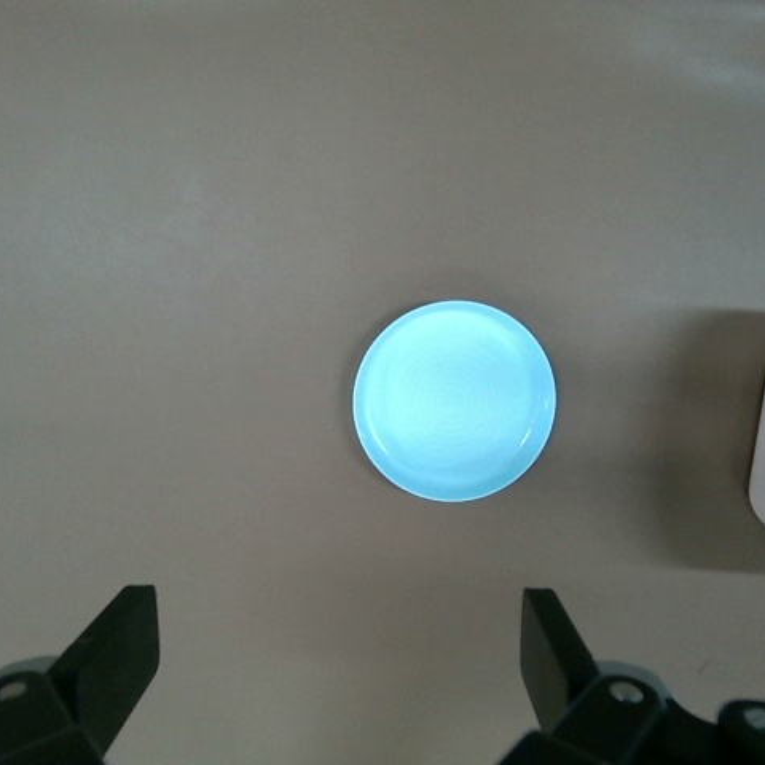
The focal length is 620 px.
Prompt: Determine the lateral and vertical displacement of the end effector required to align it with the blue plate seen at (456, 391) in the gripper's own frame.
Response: Right by 8.3cm and up by 2.4cm.

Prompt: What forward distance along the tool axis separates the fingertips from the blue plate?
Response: 41.8cm.

